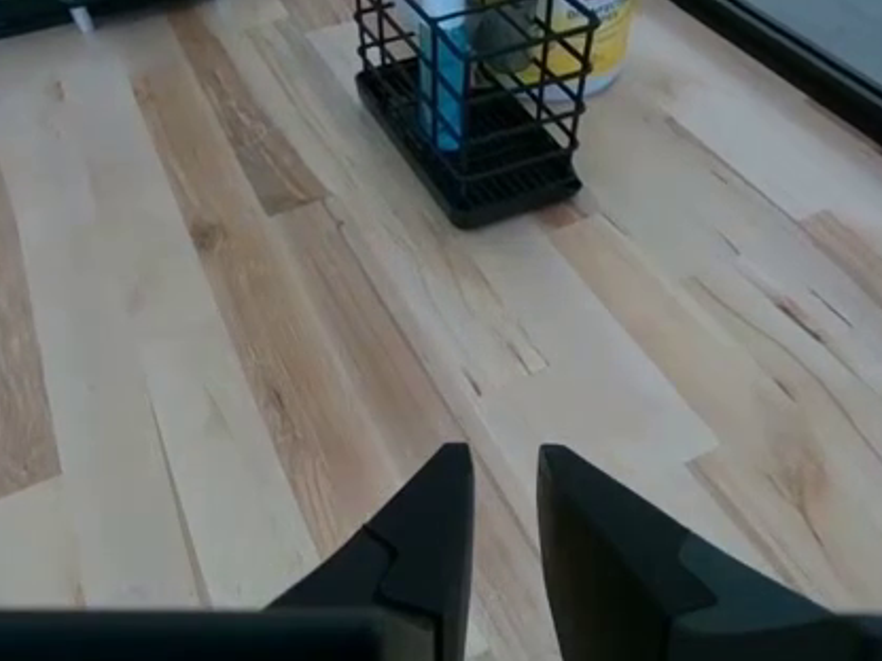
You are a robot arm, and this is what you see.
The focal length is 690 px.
Fingertips to the white cap at [442, 5]: how far? A rough figure will do.
=> 30 centimetres
Where does the small blue bottle at [435, 56] sit relative to the end effector, in its frame, along all three axes? A rough figure will do.
=> left: 1 centimetre, up: 8 centimetres, forward: 29 centimetres
